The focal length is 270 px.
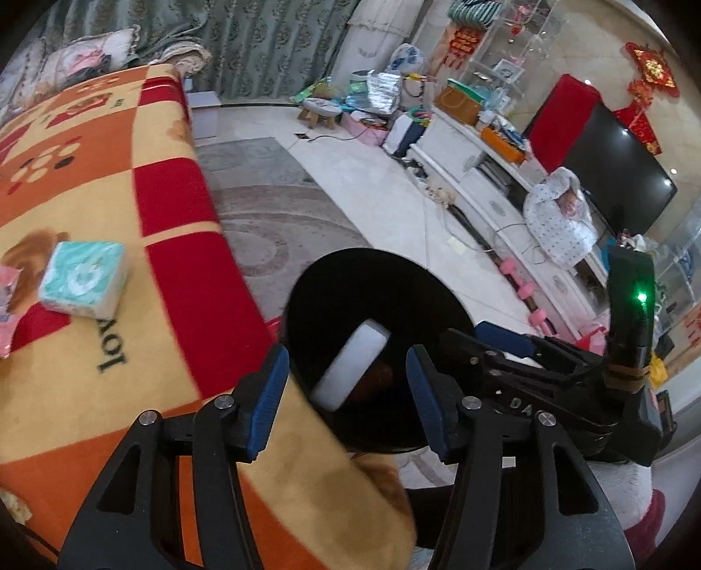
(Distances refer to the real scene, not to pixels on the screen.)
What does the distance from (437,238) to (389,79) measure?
4.089 feet

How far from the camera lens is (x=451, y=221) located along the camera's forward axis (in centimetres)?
140.0

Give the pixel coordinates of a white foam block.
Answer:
(353, 364)

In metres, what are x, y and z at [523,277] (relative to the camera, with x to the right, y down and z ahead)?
(0.946, -0.051, 1.225)

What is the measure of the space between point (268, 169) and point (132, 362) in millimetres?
1151

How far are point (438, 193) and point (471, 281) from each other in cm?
61.8

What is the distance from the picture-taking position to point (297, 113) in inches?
65.22

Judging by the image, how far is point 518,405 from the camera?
10.7 centimetres

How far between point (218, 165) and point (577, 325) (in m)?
1.909

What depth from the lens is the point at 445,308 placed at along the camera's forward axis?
28.7cm

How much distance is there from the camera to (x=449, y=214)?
144.4 cm

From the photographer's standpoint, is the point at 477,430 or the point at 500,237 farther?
the point at 500,237

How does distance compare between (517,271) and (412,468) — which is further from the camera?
(517,271)

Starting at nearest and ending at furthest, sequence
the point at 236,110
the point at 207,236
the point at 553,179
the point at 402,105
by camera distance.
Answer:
the point at 207,236, the point at 553,179, the point at 236,110, the point at 402,105

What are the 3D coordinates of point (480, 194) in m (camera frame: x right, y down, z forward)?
(0.748, -0.520, 1.323)

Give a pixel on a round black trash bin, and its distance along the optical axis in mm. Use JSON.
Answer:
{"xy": [350, 284], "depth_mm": 285}

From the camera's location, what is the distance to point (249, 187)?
98.7 centimetres

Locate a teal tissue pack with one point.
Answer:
[83, 279]

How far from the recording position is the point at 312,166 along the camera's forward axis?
1233 mm

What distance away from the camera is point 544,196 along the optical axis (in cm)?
98.4
